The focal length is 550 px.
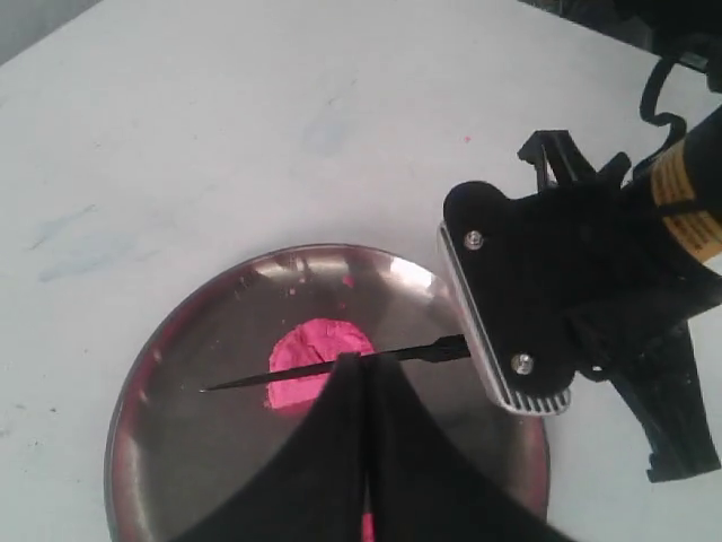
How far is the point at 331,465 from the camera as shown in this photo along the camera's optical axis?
2.94 inches

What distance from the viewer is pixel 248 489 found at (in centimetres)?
7.0

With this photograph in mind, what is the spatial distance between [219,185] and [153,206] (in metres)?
0.05

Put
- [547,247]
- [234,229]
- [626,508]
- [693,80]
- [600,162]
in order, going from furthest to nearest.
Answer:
[693,80] > [600,162] > [234,229] > [626,508] > [547,247]

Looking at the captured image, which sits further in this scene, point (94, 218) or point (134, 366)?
point (94, 218)

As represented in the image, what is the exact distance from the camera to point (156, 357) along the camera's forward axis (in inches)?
13.99

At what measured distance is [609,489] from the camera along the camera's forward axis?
1.133 ft

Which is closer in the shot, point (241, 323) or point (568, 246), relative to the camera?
point (568, 246)

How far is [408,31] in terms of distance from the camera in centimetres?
60.7

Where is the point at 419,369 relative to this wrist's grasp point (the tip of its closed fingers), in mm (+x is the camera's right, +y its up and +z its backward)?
(39, -52, -257)

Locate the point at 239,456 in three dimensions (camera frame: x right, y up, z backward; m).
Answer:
(-0.073, -0.128, -0.339)

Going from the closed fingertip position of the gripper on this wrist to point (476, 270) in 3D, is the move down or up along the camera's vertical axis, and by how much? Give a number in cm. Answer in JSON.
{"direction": "up", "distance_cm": 2.3}

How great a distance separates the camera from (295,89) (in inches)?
21.40

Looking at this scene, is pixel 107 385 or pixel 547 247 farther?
pixel 107 385

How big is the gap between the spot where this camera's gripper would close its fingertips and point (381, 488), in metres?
0.05

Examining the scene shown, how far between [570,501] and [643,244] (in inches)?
8.37

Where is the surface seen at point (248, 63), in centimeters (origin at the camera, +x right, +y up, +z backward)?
(-11.2, 18.3, -56.2)

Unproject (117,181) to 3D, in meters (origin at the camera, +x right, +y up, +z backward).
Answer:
(-0.201, 0.053, -0.465)

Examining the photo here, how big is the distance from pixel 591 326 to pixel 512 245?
38 millimetres

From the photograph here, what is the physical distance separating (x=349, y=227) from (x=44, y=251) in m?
0.23

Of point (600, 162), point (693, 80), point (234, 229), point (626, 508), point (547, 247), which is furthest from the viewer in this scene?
point (693, 80)

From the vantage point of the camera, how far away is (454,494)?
0.224 ft

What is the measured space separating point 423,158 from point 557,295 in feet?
1.03

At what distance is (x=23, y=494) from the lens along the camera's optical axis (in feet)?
1.07

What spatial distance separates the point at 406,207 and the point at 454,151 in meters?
0.08

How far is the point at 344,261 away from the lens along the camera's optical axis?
1.357ft

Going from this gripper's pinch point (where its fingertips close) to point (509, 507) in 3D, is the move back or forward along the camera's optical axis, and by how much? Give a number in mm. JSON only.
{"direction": "back", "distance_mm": 54}
